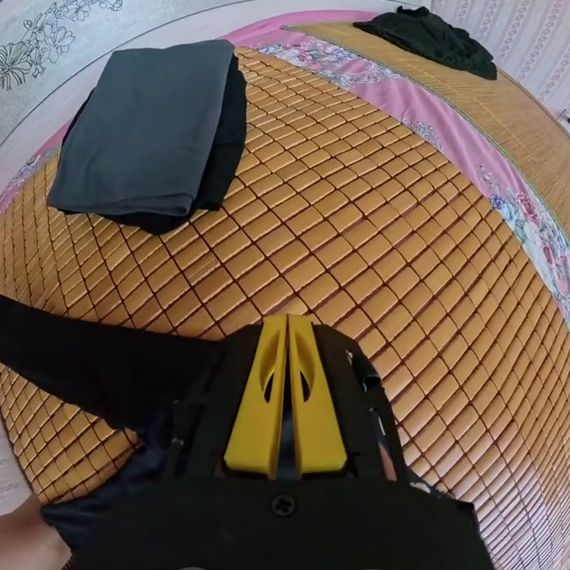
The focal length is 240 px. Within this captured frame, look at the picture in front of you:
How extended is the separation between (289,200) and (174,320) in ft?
0.621

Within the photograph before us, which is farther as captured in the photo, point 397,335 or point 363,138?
point 363,138

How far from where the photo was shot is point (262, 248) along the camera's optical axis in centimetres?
26.3

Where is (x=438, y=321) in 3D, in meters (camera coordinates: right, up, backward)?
(0.172, -0.037, -0.236)

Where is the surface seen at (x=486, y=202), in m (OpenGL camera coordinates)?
(0.311, 0.139, -0.290)

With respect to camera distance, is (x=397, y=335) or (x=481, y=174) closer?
(x=397, y=335)

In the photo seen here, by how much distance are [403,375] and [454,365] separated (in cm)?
6.9

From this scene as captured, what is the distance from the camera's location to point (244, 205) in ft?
0.932

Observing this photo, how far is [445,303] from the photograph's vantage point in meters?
0.243

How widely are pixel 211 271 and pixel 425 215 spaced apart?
273 mm

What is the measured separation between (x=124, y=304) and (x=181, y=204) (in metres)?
0.136

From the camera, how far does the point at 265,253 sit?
0.856ft

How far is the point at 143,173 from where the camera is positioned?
24.6 cm

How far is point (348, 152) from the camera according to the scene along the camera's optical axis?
0.313 meters

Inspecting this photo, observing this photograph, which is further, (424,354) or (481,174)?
(481,174)

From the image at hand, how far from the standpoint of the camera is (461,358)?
0.223 metres

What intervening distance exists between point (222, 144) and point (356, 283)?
0.795 ft

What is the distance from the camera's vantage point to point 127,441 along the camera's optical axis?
0.196 meters

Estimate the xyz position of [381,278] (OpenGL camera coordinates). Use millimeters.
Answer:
(105, 9, -251)

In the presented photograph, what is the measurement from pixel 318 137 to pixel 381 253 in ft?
0.659

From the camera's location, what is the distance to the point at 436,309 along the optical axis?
9.46 inches
